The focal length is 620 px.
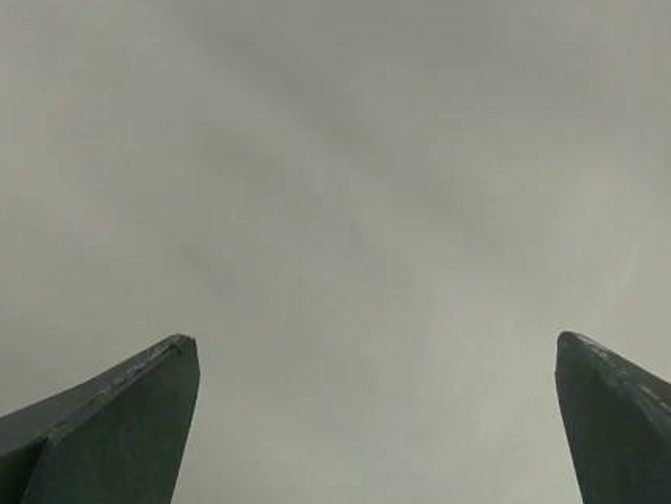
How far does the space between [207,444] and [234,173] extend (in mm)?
123

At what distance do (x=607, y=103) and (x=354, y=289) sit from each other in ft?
0.362

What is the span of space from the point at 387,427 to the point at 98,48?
181mm

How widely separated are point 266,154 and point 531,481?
0.551 ft

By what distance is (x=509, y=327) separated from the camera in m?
0.230

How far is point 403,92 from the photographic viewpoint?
8.42 inches

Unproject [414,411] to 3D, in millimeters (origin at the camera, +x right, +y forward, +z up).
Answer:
(32, 244, -64)

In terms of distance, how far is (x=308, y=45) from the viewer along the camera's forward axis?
0.705 feet

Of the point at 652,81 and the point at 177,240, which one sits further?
the point at 177,240

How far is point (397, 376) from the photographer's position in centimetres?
24.1

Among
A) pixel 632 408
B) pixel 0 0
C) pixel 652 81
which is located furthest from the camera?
pixel 0 0

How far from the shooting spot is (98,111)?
0.769 ft

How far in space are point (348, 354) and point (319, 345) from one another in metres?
0.012

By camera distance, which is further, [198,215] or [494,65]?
[198,215]

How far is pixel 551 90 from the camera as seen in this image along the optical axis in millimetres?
205

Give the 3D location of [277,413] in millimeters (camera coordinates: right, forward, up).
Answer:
(-24, 259, -68)

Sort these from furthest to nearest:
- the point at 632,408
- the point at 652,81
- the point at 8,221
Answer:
1. the point at 8,221
2. the point at 652,81
3. the point at 632,408

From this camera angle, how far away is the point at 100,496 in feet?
0.328

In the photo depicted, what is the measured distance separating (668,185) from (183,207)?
17.6cm

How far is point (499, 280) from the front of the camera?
0.741 feet

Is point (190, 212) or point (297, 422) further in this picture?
point (297, 422)

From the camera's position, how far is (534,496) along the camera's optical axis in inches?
9.76

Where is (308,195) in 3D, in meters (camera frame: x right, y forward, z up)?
(-0.010, 0.229, 0.021)
